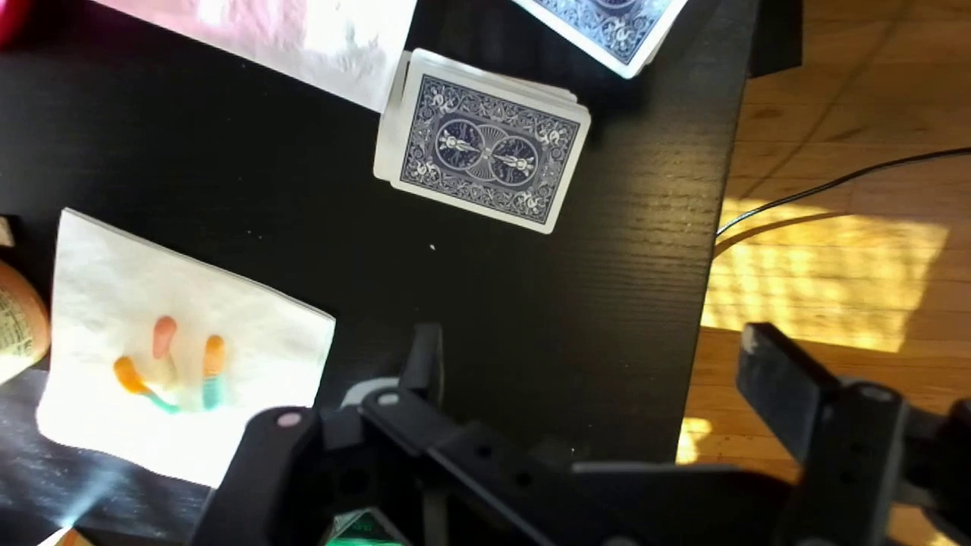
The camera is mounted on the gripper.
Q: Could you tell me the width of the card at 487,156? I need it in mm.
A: 87mm.
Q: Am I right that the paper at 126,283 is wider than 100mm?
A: Yes.
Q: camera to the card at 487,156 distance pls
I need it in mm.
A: 284mm.
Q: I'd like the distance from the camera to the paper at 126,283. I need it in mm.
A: 335mm.
